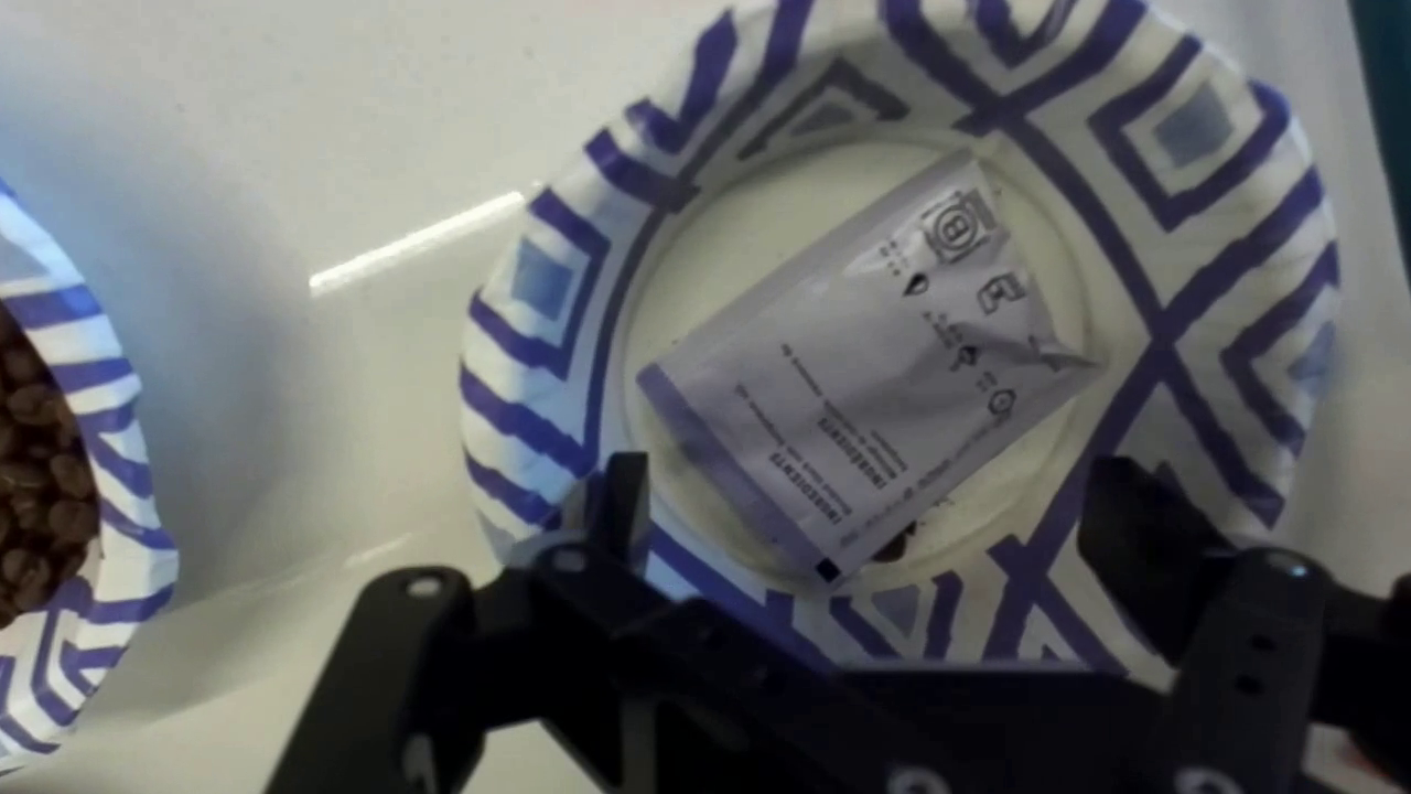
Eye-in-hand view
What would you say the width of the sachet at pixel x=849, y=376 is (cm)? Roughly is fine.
8 cm
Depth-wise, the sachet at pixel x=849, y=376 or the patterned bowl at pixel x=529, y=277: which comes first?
The patterned bowl
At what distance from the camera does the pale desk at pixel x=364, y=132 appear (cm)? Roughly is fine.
15 cm
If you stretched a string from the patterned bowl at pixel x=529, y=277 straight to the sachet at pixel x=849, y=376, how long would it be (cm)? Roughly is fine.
7 cm
